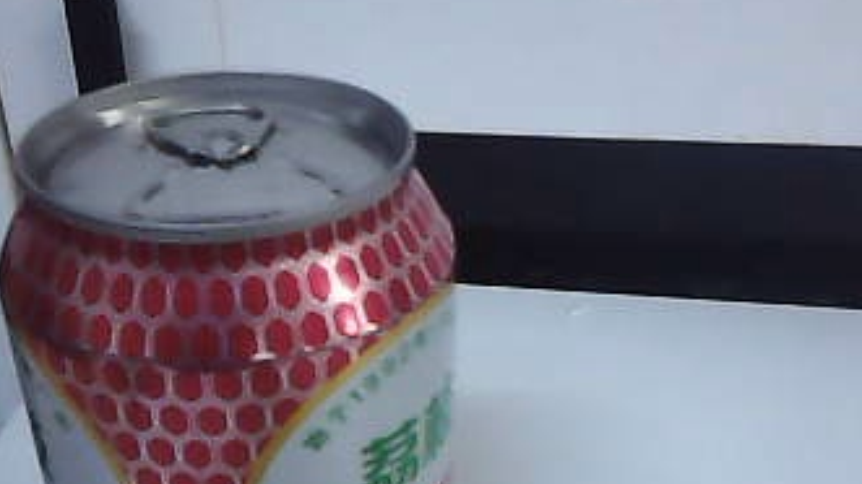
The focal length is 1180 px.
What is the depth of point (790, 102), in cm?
33.2
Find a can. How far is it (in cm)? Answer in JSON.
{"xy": [240, 451], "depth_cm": 15.5}
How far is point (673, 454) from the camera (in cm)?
29.1
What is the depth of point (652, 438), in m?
0.295
